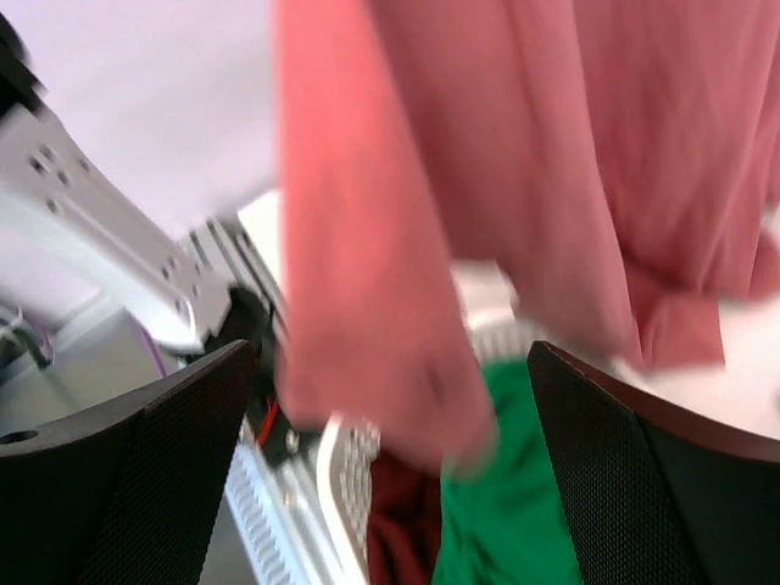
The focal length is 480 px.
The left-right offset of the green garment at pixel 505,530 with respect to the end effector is 5.8 centimetres right.
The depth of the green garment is 24.7 centimetres.
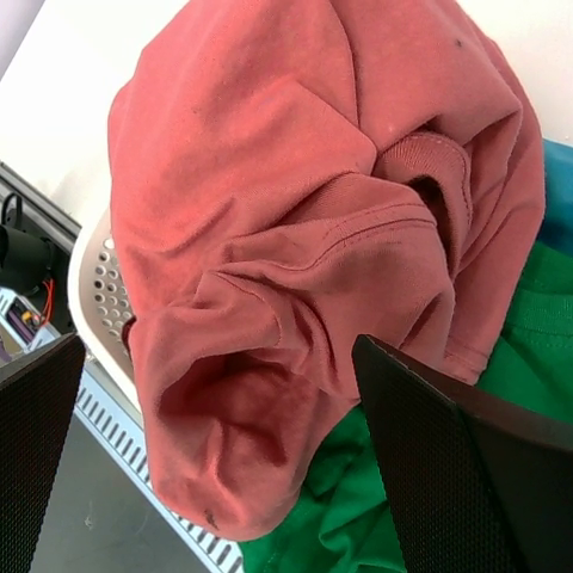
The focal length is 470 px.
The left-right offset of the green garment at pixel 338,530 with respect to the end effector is 5.8 centimetres right.
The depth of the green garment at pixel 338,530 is 22.7 centimetres.
